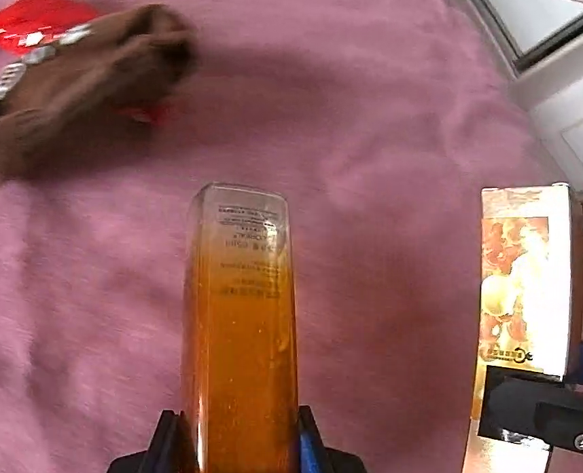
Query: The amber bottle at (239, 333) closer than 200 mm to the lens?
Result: Yes.
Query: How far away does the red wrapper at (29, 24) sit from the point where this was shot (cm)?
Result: It's 13.5 cm away.
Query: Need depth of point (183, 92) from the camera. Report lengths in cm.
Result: I'd estimate 17.4 cm.
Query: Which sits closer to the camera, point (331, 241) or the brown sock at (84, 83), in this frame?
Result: That would be the brown sock at (84, 83).
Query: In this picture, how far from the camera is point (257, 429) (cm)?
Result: Roughly 9.4 cm from the viewpoint.
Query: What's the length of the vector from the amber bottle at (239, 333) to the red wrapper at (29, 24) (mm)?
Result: About 154 mm apart.
